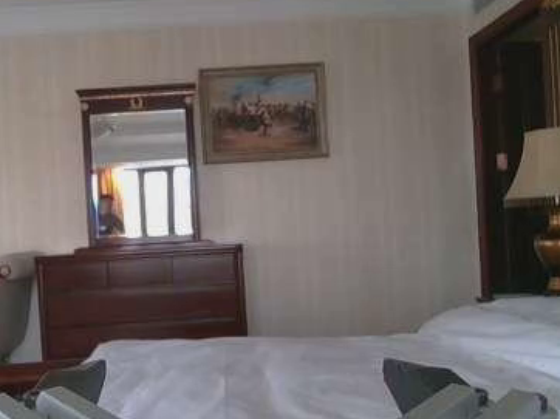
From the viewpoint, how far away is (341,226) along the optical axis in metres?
3.955

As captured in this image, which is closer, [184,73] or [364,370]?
[364,370]

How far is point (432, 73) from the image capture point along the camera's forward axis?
13.345 ft

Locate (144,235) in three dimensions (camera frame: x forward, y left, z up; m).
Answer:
(3.761, 0.852, -0.166)

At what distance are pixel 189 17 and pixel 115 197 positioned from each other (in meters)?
1.230

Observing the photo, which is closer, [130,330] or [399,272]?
[130,330]

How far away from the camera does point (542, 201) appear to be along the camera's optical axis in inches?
109.71

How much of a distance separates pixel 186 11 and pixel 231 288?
1789 millimetres

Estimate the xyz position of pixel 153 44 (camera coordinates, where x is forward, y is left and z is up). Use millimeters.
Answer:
(3829, 801, 1046)

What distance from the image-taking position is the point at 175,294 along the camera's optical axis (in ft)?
10.947

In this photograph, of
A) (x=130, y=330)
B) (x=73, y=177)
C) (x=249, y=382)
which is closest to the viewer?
(x=249, y=382)

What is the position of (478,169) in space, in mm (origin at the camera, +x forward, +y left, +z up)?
(3991, -1234, 248)

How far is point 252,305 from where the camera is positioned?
12.664ft

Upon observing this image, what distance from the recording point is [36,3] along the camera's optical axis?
12.172ft

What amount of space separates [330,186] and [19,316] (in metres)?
2.048

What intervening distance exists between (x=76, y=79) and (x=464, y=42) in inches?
98.23

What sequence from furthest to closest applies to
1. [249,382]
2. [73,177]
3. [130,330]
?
[73,177] → [130,330] → [249,382]

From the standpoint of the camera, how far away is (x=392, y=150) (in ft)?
13.176

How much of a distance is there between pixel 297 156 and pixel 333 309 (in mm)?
1001

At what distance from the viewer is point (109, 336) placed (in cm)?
327.0

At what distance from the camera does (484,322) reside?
5.732 feet

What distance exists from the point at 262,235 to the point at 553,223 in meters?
1.708

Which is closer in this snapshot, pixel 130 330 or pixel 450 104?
pixel 130 330
